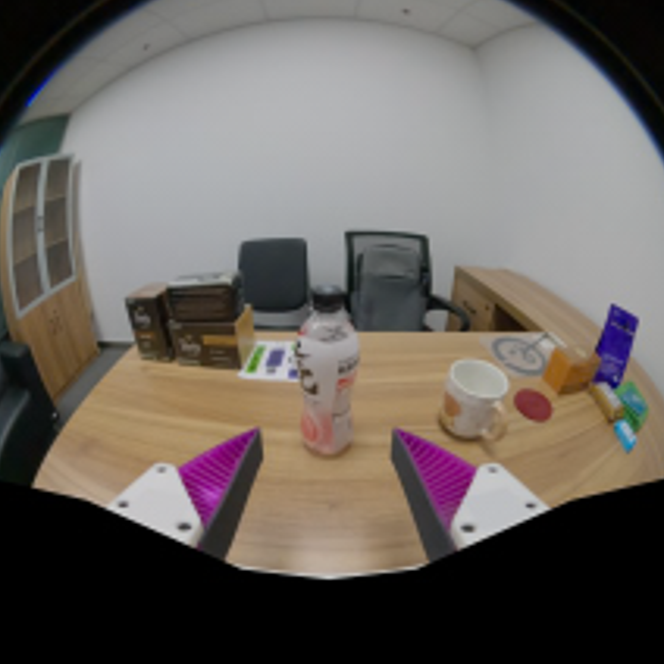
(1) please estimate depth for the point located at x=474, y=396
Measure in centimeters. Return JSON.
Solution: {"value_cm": 29.8}
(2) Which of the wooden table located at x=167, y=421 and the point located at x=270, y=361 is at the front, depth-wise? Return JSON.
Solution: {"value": "wooden table"}
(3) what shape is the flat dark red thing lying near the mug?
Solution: round, like a disc
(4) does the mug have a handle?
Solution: yes, it does
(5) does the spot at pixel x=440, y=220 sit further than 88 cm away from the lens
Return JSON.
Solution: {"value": true}
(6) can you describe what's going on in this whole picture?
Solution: it's an office-like room with plain pale walls, a wooden table and a couple of dark chairs behind it. a pinkish bottle with a dark cap, a mug, some dark brown boxes and a few small colorful packages sit on the table. two gripper fingers with magenta ridged insides reach in from the bottom.
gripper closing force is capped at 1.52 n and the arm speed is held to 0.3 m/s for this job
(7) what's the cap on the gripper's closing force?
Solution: the closing force is capped at 1.52 n.
